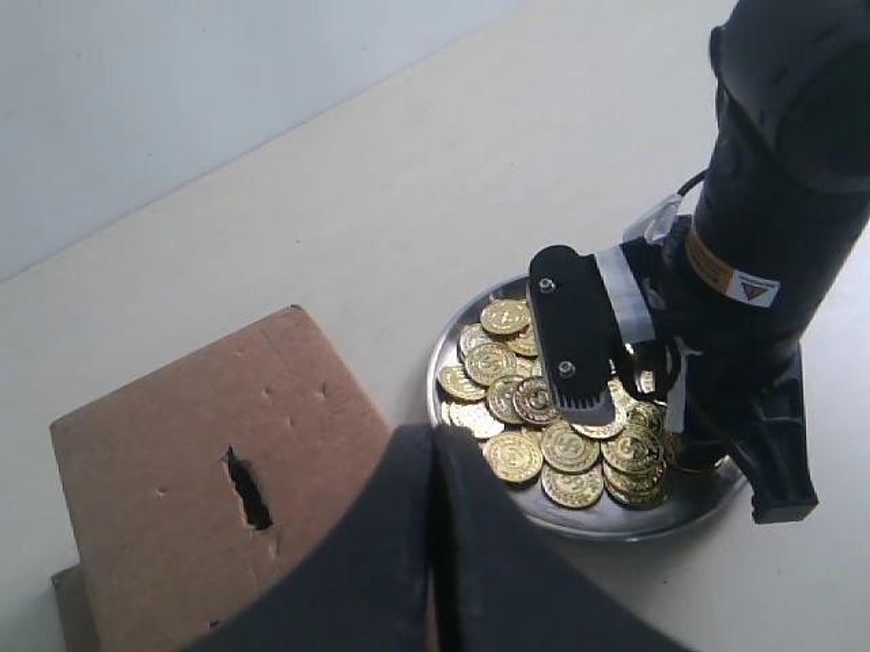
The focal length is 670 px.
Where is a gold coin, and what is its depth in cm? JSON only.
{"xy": [514, 458], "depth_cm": 39.2}
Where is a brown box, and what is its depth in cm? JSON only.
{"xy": [177, 560], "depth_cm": 26.4}
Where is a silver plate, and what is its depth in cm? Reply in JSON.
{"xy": [699, 496], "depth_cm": 36.5}
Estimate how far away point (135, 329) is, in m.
0.515
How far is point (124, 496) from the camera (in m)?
0.287
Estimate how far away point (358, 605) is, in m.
0.065
